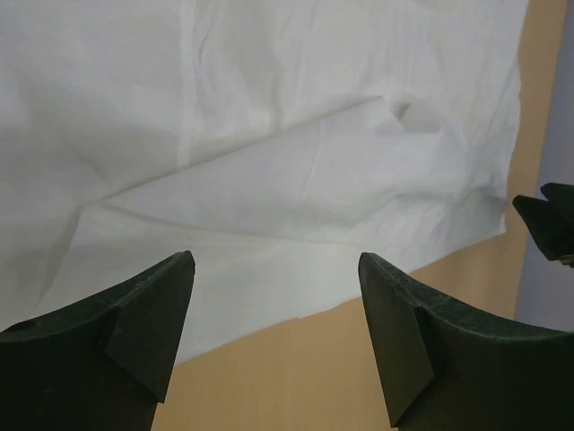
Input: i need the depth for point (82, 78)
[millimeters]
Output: 163
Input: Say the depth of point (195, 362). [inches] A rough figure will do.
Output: 9
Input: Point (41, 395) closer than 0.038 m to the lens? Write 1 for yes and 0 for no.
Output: 0
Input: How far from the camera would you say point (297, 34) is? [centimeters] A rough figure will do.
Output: 23
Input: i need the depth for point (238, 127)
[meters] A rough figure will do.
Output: 0.22
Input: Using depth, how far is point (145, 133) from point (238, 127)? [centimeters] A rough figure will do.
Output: 6
